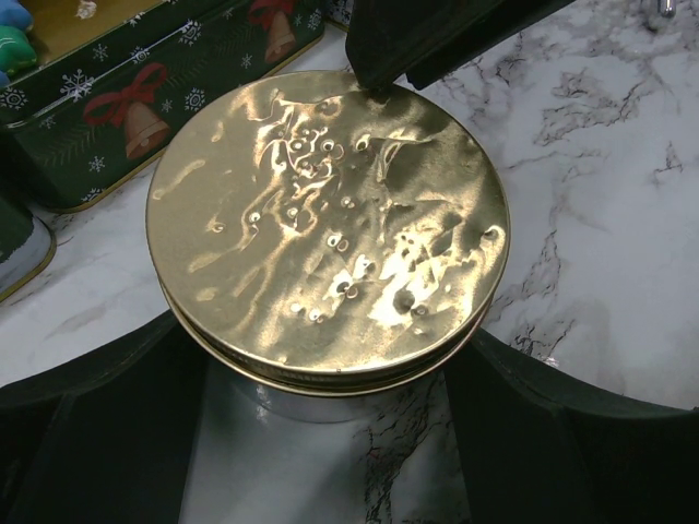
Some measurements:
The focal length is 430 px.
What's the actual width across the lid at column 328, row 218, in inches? 3.1 in
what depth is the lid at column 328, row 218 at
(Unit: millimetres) 94 mm
